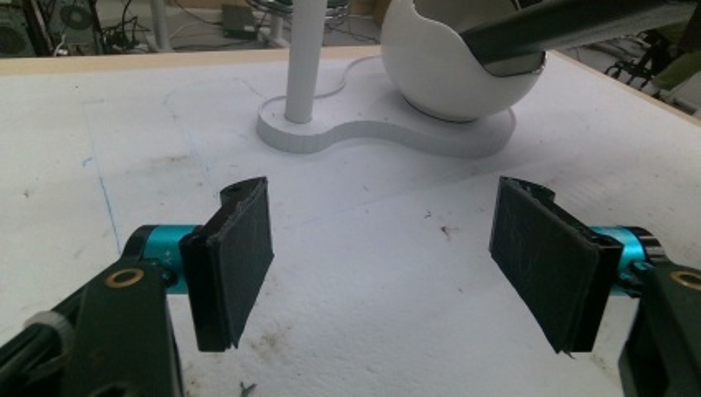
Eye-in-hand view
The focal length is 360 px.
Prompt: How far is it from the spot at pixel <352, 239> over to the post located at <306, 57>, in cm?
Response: 12.2 centimetres.

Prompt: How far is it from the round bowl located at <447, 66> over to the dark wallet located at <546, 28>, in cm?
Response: 6.4 centimetres.

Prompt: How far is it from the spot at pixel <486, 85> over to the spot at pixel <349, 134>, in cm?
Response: 10.7 centimetres.

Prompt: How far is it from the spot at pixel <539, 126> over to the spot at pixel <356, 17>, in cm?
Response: 268.3 centimetres.

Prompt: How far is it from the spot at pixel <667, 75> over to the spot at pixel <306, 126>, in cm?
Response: 306.0 centimetres.

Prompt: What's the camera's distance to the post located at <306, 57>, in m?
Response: 0.234 metres.

